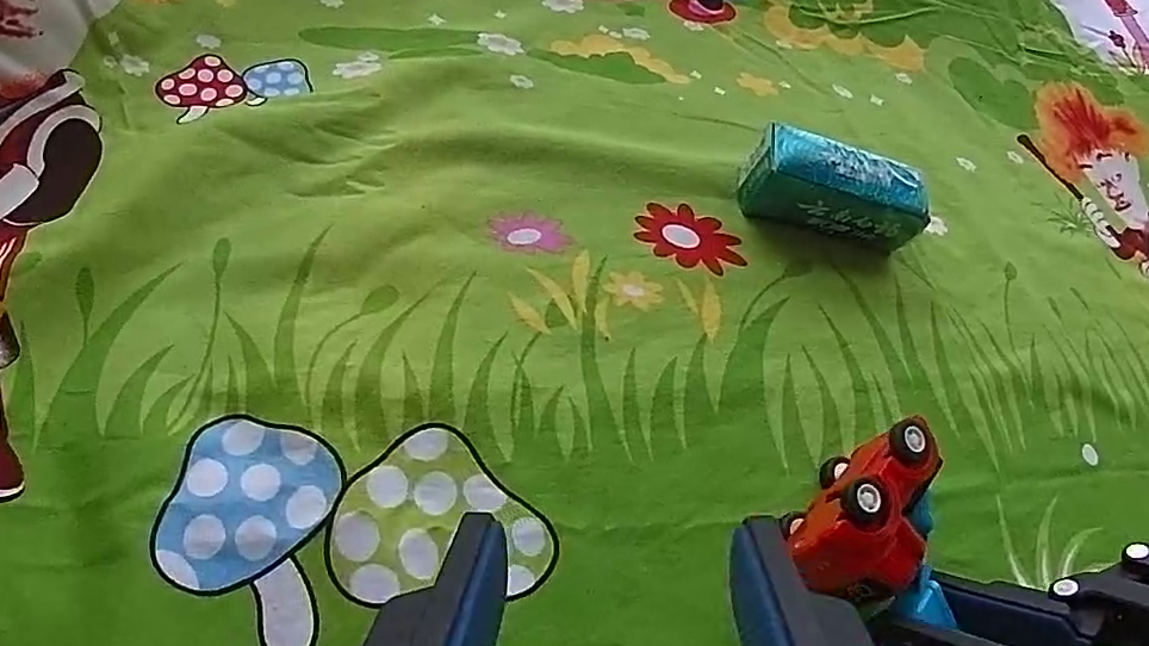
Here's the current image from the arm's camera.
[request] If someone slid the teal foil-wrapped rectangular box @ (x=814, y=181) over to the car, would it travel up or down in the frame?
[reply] Down.
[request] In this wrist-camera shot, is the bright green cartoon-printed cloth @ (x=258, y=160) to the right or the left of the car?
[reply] Left.
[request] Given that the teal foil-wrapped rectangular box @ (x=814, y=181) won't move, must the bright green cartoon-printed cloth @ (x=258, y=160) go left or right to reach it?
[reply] Right.
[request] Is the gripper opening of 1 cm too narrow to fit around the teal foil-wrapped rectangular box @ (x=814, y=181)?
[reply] Yes.
